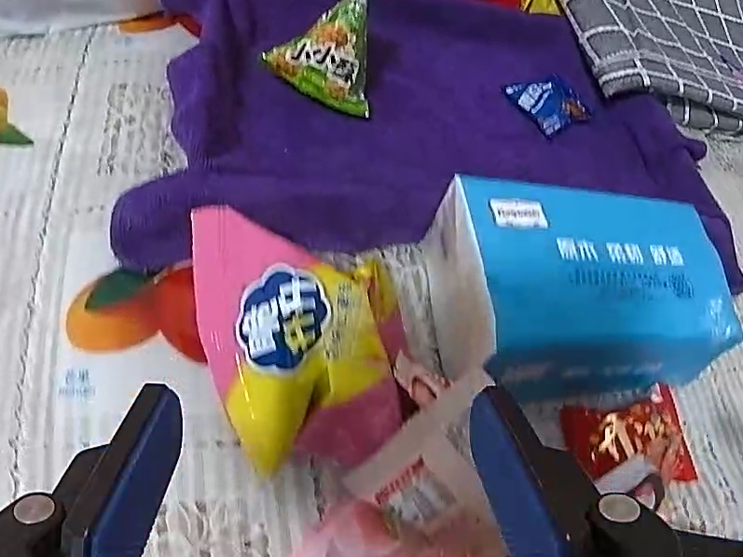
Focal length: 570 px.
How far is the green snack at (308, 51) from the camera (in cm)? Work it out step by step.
Real size ~ 6.2 cm
Edge pixels: (262, 52), (367, 51)
Size in the image = sqrt((367 - 262)**2 + (52 - 51)**2) = 105 px
Depth = focal length * real size / size in the image = 570 * 6.2 / 105 = 33.7 cm
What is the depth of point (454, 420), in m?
0.199
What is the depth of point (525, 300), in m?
0.218
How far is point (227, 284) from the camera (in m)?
0.210
